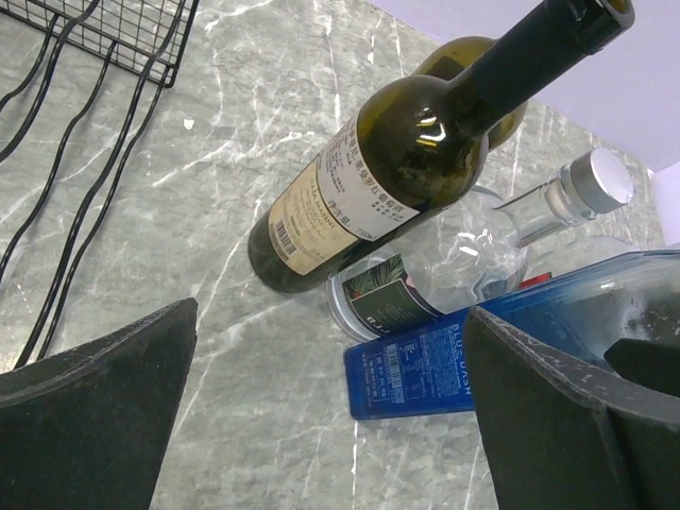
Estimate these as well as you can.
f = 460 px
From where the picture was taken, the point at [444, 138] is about 0.22 metres away.
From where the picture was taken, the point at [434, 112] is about 0.22 metres away.
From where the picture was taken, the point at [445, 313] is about 0.32 metres away.
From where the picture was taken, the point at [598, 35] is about 0.17 metres away.
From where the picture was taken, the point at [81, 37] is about 0.37 metres away.
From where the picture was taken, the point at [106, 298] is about 0.32 metres away.
